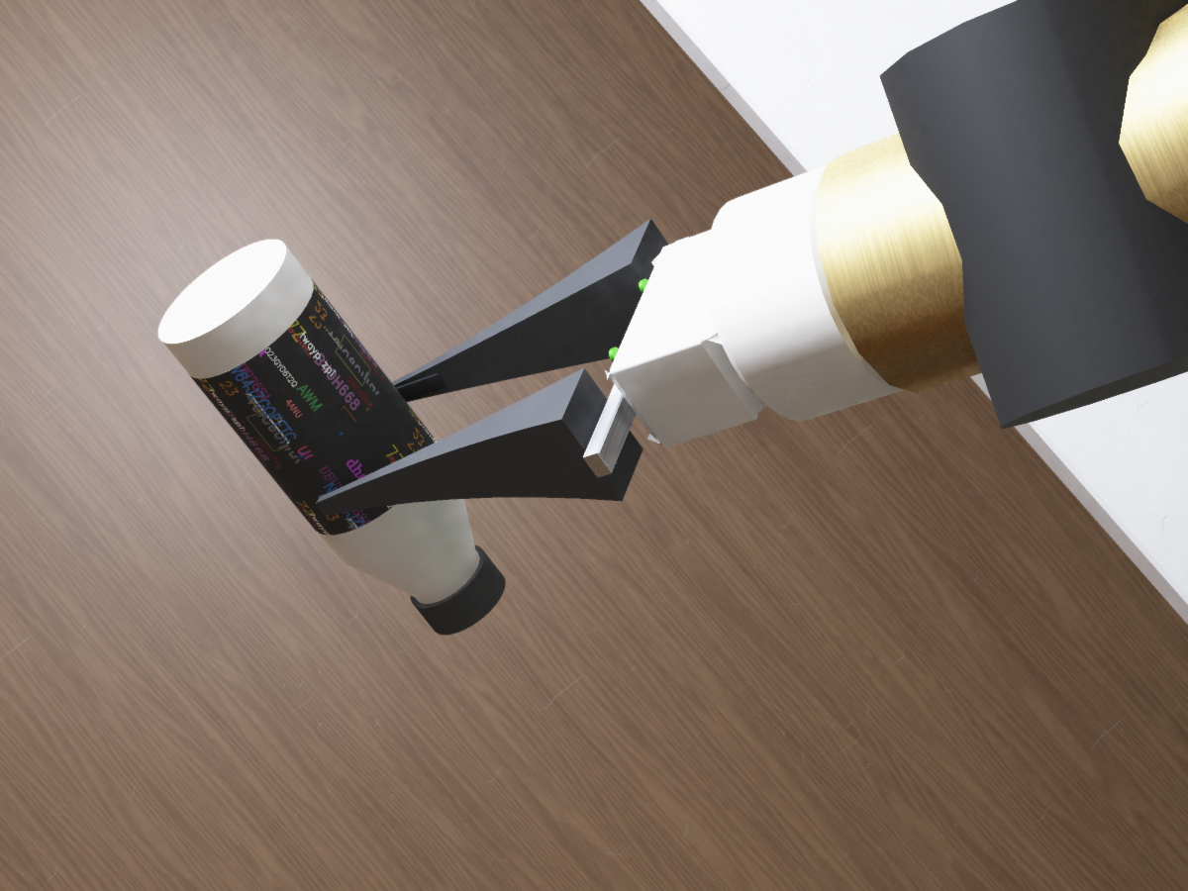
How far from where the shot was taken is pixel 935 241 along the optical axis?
0.750 m

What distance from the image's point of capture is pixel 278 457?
2.898 ft

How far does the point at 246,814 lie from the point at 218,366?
97.9 cm

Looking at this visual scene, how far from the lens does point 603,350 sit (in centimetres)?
88.3

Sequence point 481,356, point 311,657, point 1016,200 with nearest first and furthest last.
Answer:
point 1016,200, point 481,356, point 311,657

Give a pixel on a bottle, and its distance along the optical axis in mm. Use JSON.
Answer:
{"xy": [326, 425], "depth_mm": 876}

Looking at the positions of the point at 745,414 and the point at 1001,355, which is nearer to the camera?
the point at 1001,355

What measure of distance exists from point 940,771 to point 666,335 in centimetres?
106.3

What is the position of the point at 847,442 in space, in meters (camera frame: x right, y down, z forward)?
(0.169, -0.002, 1.840)

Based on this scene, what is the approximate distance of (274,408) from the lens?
870mm

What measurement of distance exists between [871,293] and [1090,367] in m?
0.072

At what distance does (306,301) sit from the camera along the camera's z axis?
870mm

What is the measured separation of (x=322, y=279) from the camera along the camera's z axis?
183.8 cm

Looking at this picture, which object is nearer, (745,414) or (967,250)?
(967,250)

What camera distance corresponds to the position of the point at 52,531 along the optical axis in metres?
1.815

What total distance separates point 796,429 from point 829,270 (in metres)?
1.075

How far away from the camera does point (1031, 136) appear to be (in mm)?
721

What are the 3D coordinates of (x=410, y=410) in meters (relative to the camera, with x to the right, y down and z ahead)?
(-0.060, -0.011, 0.904)
